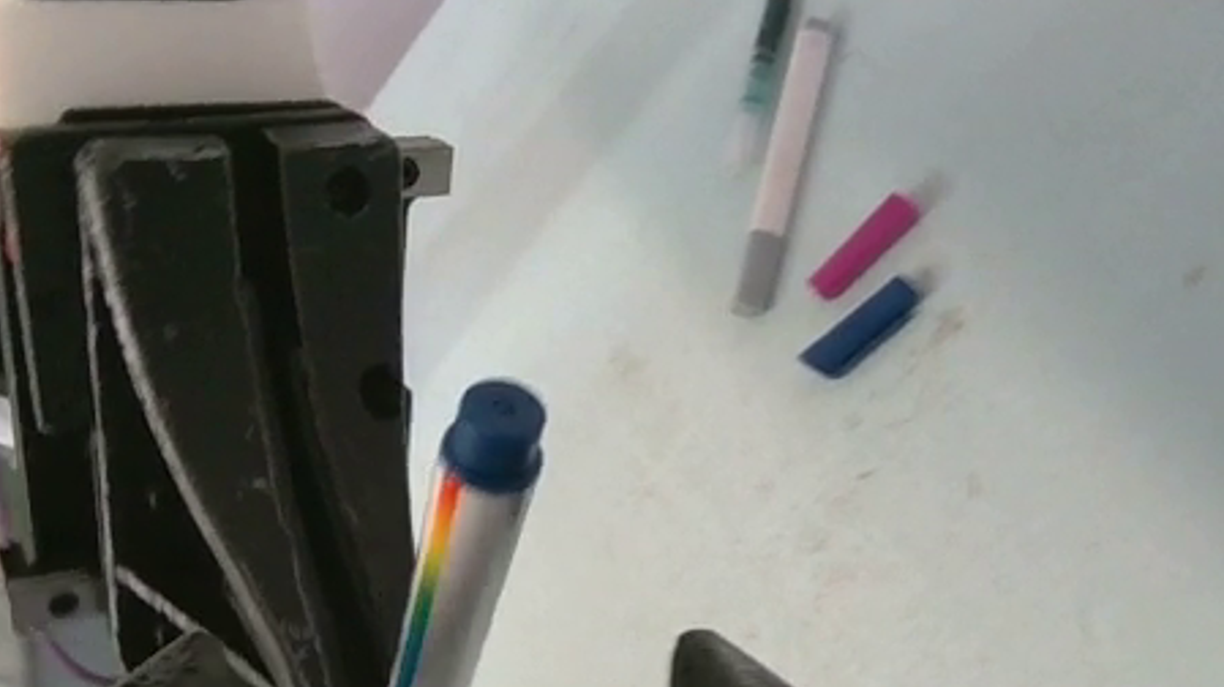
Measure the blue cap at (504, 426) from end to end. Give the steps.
Actual size ≈ 1.1 cm
Endpoints: (477, 485), (523, 387)
Size in pixels = √((523 - 477)² + (485 - 387)²) = 108 px
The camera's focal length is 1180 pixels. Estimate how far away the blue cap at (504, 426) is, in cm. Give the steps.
Depth = focal length × actual size / size in pixels = 1180 × 1.1 / 108 = 12.0 cm
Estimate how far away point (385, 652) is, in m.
0.183
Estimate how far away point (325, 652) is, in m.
0.180
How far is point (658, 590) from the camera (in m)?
0.425
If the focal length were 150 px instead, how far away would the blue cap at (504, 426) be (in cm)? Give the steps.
Depth = focal length × actual size / size in pixels = 150 × 1.1 / 108 = 1.5 cm
